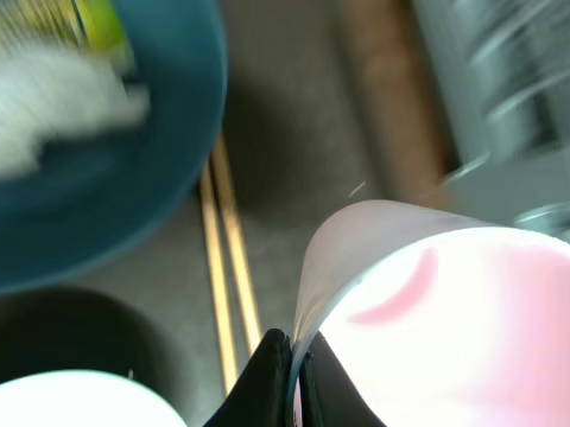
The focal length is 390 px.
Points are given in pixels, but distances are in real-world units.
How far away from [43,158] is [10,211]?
0.031 meters

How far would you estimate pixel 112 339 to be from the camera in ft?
0.661

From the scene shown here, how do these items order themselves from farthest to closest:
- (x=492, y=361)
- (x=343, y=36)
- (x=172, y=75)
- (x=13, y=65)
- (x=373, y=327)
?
(x=343, y=36)
(x=172, y=75)
(x=13, y=65)
(x=373, y=327)
(x=492, y=361)

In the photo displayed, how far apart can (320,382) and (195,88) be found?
0.171 m

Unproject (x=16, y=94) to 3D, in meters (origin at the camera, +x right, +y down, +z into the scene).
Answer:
(-0.118, -0.052, 0.169)

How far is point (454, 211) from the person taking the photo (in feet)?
0.960

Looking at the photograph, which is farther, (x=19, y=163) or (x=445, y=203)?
(x=445, y=203)

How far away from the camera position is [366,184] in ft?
0.881

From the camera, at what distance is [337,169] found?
0.858 feet

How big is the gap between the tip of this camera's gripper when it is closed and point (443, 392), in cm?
5.5

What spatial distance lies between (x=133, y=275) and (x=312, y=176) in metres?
0.125

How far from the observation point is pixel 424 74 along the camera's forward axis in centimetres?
30.0

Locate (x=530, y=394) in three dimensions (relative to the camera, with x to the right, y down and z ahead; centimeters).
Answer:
(6.5, 4.8, 10.0)

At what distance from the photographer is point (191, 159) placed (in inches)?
7.24

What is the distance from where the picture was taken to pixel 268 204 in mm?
241

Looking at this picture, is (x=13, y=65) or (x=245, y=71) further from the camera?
(x=245, y=71)

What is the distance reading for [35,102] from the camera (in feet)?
0.571

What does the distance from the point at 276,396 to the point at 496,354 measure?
0.251 feet

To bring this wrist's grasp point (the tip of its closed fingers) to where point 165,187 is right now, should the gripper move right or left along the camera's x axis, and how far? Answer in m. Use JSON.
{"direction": "left", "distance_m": 0.057}

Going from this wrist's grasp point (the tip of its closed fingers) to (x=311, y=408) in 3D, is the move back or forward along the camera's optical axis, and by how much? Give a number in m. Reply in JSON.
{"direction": "back", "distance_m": 0.034}

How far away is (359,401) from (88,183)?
186 millimetres

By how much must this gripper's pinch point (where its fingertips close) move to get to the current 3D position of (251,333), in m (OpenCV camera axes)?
(-0.020, 0.037, 0.130)

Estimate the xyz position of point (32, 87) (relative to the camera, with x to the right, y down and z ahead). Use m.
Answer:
(-0.112, -0.056, 0.171)

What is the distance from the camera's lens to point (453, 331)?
12.1 centimetres

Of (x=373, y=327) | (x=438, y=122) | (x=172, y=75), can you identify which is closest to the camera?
(x=373, y=327)

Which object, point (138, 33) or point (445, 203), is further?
point (445, 203)

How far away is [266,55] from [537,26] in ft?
0.533
